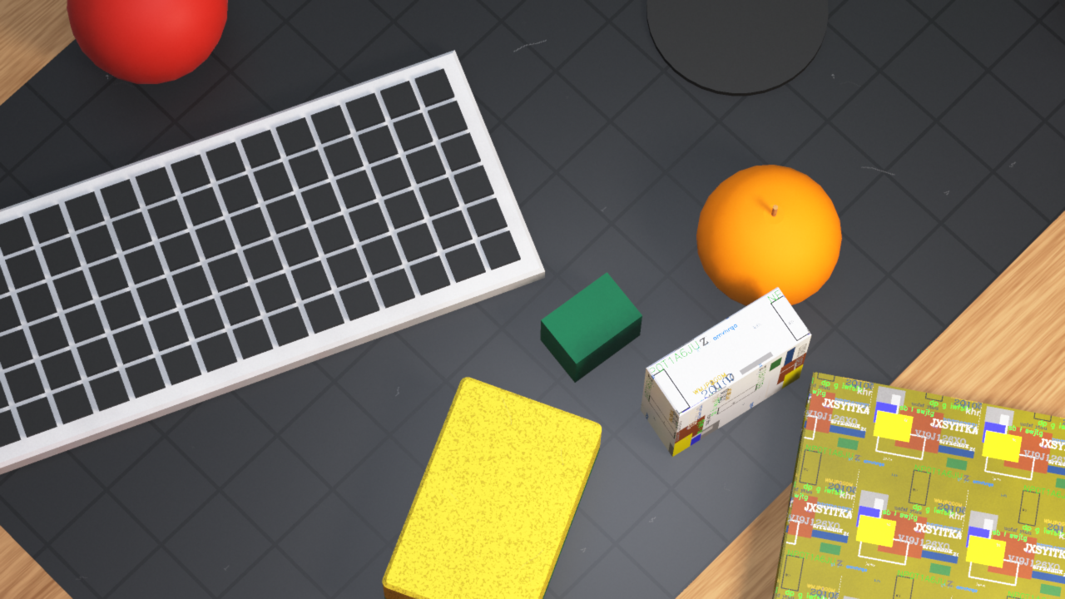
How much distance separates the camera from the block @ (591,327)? Around 1.67 m.
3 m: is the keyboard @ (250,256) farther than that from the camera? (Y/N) N.
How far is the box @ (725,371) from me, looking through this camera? Around 1.62 m.
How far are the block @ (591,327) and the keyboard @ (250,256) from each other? Around 0.18 m.
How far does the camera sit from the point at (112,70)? Around 1.70 m.
